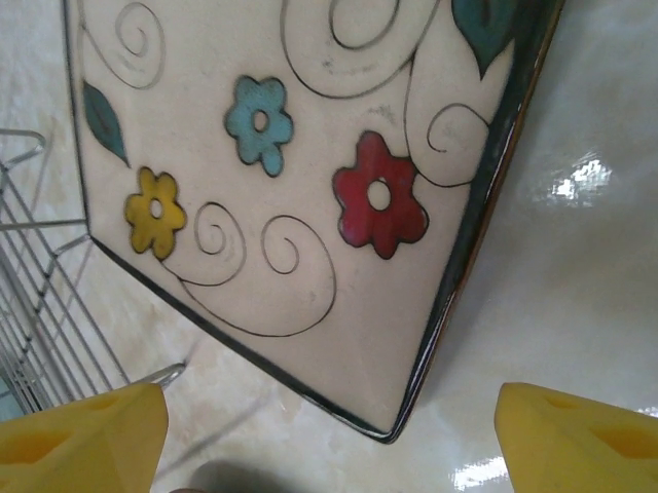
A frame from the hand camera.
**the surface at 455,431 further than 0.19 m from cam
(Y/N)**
N

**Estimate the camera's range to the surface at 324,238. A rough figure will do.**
Approximately 0.15 m

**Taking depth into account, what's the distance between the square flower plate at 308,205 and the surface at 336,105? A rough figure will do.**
Approximately 0.04 m

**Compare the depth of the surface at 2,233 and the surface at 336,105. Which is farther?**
The surface at 2,233

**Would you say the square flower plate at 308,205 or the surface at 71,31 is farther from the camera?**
The surface at 71,31

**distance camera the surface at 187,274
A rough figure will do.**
Approximately 0.19 m

